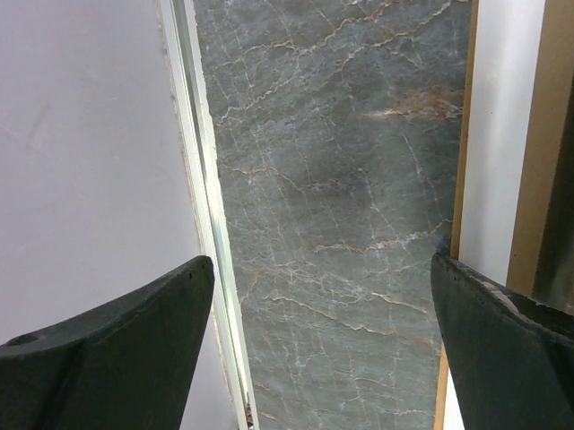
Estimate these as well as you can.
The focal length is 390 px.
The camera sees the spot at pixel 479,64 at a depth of 11.3 centimeters.
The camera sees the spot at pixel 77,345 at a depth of 7.4 centimeters.
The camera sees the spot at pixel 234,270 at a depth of 22.5 centimeters.
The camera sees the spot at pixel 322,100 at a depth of 15.0 centimeters.
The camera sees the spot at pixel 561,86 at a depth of 10.1 centimeters.
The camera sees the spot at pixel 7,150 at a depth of 20.5 centimeters.
